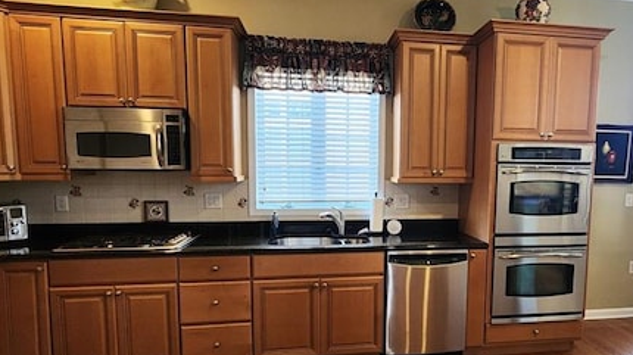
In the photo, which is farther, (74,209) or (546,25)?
(74,209)

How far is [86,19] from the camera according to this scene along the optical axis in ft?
9.64

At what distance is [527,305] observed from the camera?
2845 mm

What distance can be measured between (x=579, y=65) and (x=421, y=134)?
121 cm

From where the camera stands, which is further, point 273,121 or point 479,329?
point 273,121

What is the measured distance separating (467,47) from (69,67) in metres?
2.70

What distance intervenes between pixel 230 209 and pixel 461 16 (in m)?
2.42

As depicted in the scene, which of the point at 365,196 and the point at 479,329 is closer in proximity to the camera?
the point at 479,329

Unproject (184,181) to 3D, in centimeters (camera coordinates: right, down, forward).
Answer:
(-97, 4, 334)

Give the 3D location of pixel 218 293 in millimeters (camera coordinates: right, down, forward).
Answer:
(-618, 760, 2771)

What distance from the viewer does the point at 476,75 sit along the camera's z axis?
308 centimetres

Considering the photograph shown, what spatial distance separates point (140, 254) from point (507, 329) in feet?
8.43

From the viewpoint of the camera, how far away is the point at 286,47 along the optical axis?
3.23m

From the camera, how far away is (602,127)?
341 centimetres

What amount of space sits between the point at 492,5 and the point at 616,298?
9.51 ft

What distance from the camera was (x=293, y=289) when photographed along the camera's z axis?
2.80 m

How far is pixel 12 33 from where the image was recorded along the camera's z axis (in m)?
2.94

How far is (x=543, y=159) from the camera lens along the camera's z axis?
2788 mm

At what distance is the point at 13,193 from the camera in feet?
10.8

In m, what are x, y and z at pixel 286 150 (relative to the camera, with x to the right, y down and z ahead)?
(-0.22, -0.20, 3.41)

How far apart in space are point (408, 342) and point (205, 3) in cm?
288
